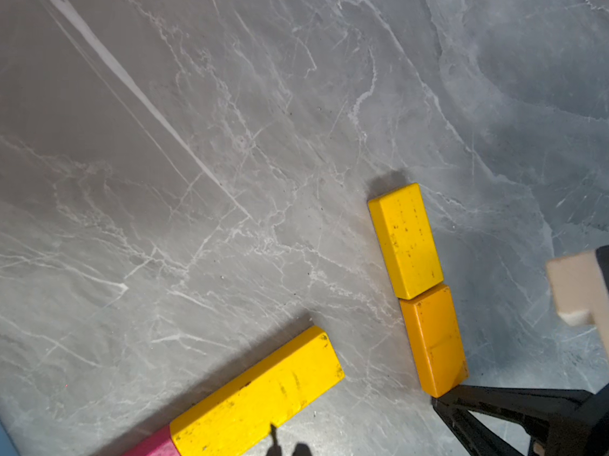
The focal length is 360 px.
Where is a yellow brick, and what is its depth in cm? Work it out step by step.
Pixel: (271, 392)
Endpoints: (182, 455), (334, 352)
Size in pixels = √((334 - 182)² + (455 - 352)²) = 184 px
Physical size ≈ 9.0 cm
Depth = focal length × physical size / size in pixels = 360 × 9.0 / 184 = 17.6 cm
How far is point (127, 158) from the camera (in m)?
0.17
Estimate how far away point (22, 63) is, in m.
0.16
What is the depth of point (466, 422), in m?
0.23
